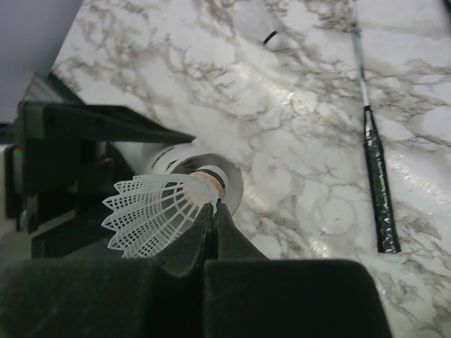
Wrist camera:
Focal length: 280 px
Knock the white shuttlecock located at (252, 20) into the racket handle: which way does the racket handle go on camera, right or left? right
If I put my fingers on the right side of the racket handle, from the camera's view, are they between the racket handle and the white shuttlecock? no
